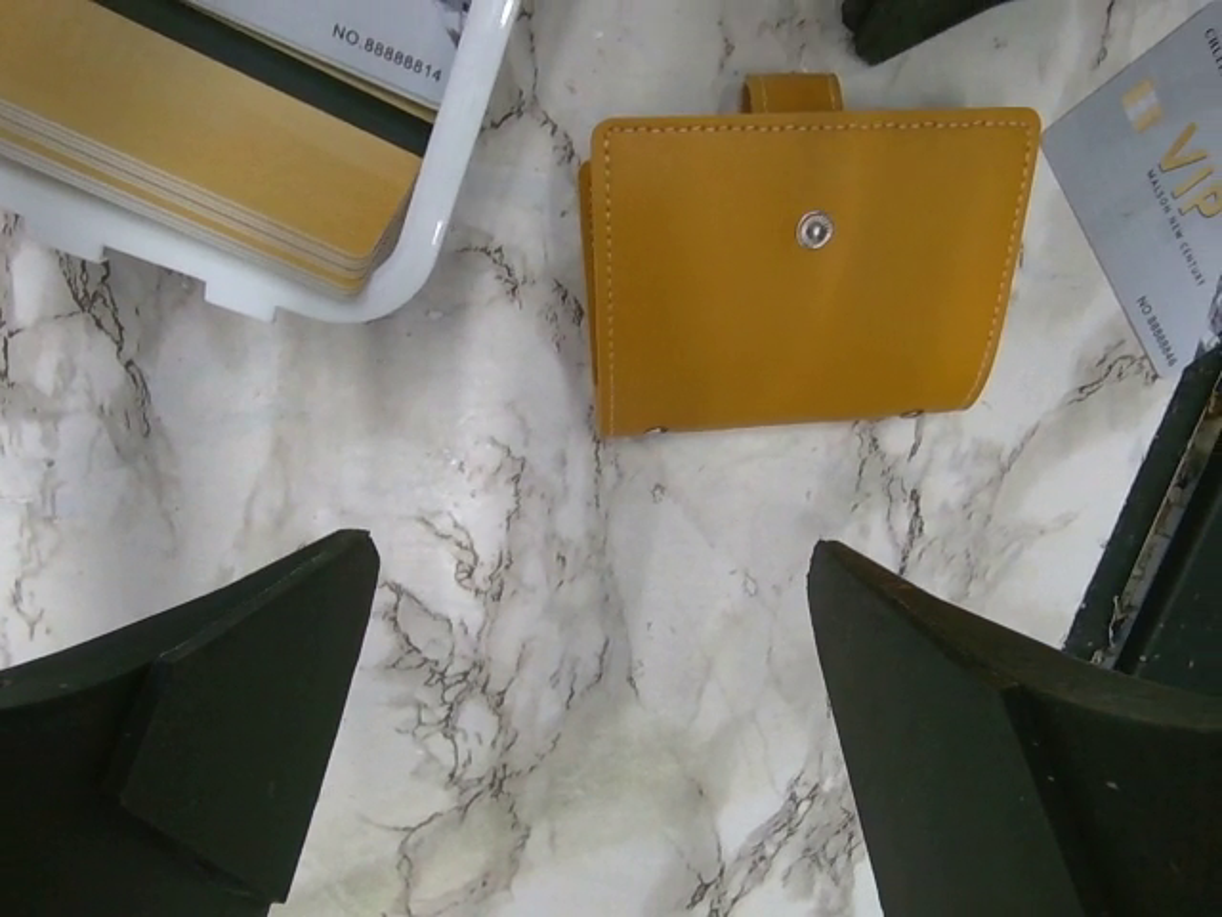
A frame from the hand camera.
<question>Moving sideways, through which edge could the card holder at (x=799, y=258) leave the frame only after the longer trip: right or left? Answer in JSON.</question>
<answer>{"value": "left"}</answer>
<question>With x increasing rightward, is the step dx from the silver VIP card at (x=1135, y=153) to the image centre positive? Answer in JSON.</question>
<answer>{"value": "no"}</answer>
